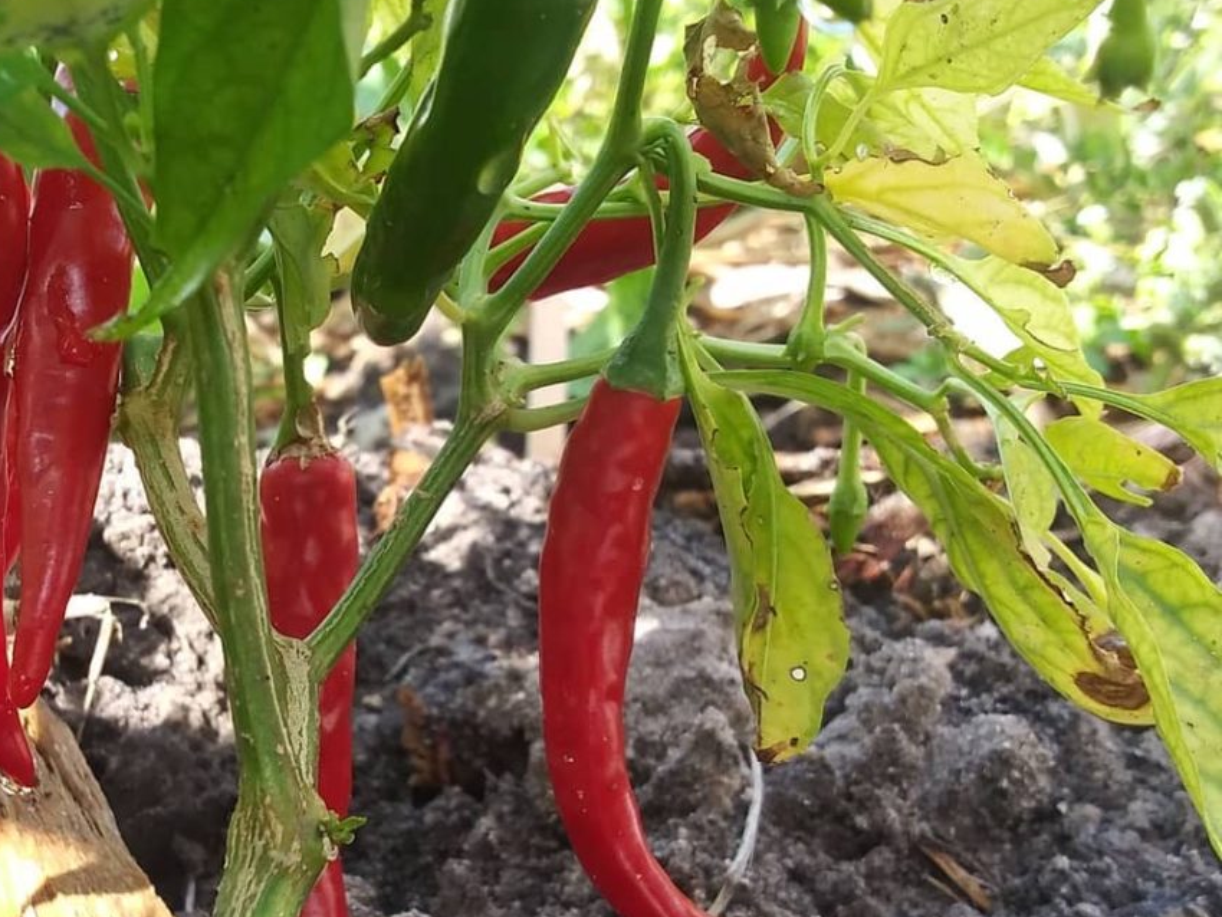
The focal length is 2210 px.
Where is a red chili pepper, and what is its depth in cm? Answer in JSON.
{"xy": [603, 640], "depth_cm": 31.3}
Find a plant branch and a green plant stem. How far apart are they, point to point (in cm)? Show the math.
Plant branch: at (168, 470), depth ~ 28.3 cm
Green plant stem: at (416, 505), depth ~ 29.6 cm
Offset across the image ~ 3.2 cm
Depth offset = 29.6 - 28.3 = 1.3 cm
Total distance = sqrt(offset across the image**2 + depth offset**2) = sqrt(3.2**2 + 1.3**2) = 3.5 cm
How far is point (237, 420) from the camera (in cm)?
26.4
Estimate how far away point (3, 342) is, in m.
0.292
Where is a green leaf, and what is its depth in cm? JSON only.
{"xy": [771, 574], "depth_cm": 31.1}
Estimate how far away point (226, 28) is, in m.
0.230
